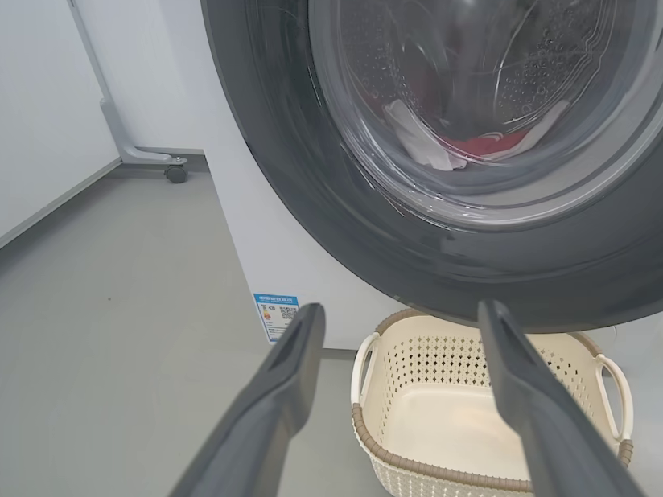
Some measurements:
please estimate depth for the washing machine seen at (257, 236)
In centimetres, please.
46.6 centimetres
How far back from the lens is pixel (165, 84) in centimetres?
84.9 centimetres
Give me the range from the camera to pixel (352, 211). In centimetres, please.
37.4 centimetres
How far back from pixel (387, 348) is pixel (210, 258) along the optical axis in centimetres?
27.5 centimetres
What is the distance between the camera and pixel (618, 180) in centimetres?
29.6 centimetres
Is pixel (366, 98) at a shallower depth than pixel (117, 433)?
Yes
